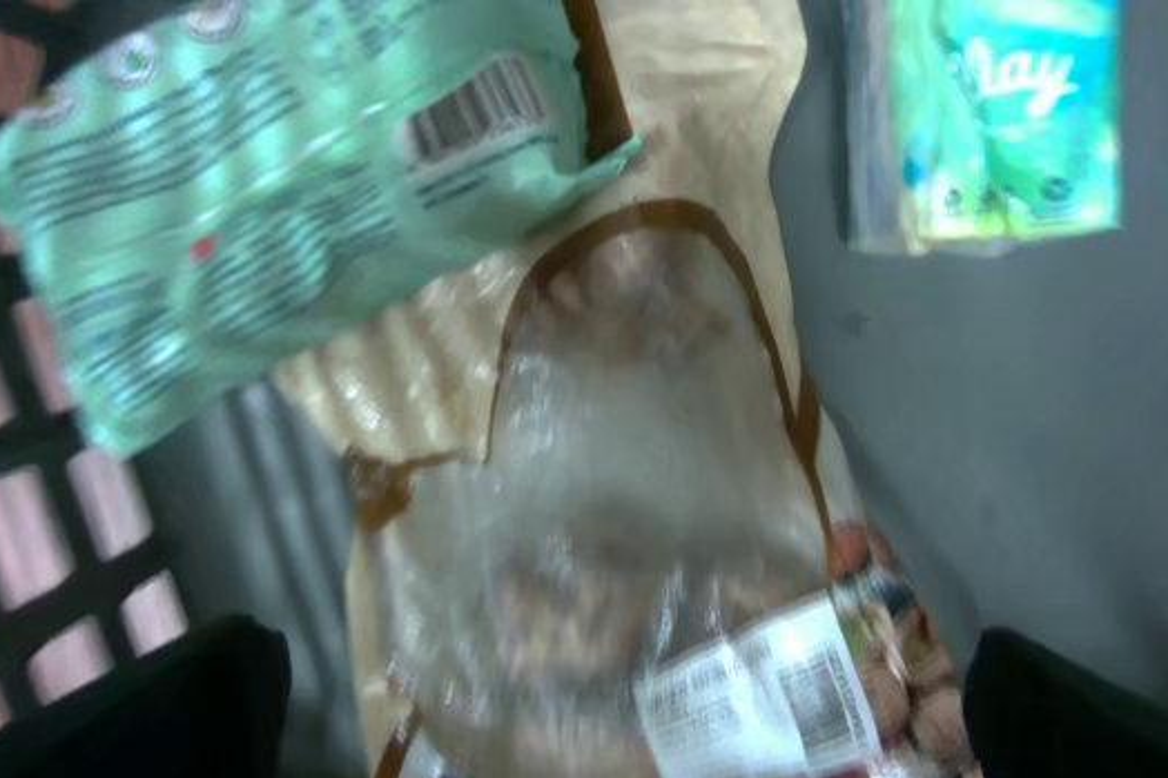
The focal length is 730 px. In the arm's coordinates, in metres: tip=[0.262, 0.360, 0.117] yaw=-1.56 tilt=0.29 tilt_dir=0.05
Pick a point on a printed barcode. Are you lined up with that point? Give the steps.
Printed barcode: at (495, 108)
Where the gripper would land: (620, 509)
Error right in the picture ~ -0.022 m
Error up in the picture ~ 0.078 m
Picture right, in the arm's axes = (cos(yaw), sin(yaw)) = (cos(-1.56), sin(-1.56)) = (0.011, -1.000)
Picture up, in the arm's axes = (-sin(yaw), cos(yaw)) = (1.000, 0.011)
Move = error right * picture right + error up * picture up = -0.022 * (0.011, -1.000) + 0.078 * (1.000, 0.011) = (0.078, 0.023) m
Target = tip + move = (0.262, 0.360) + (0.078, 0.023) = (0.340, 0.383) m
Length of the move = sqrt(0.078**2 + 0.023**2) = 0.081 m
Lined up (within 0.02 m)? 0.081 >= 0.02, so no
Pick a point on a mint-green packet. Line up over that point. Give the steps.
Mint-green packet: at (981, 130)
Where the gripper would land: (620, 509)
Error right in the picture ~ 0.072 m
Error up in the picture ~ 0.080 m
Picture right, in the arm's axes = (cos(yaw), sin(yaw)) = (cos(-1.56), sin(-1.56)) = (0.011, -1.000)
Picture up, in the arm's axes = (-sin(yaw), cos(yaw)) = (1.000, 0.011)
Move = error right * picture right + error up * picture up = 0.072 * (0.011, -1.000) + 0.080 * (1.000, 0.011) = (0.081, -0.071) m
Target = tip + move = (0.262, 0.360) + (0.081, -0.071) = (0.343, 0.289) m
Length of the move = sqrt(0.081**2 + (-0.071)**2) = 0.108 m
Lined up before the move (within 0.02 m)? 0.108 >= 0.02, so no
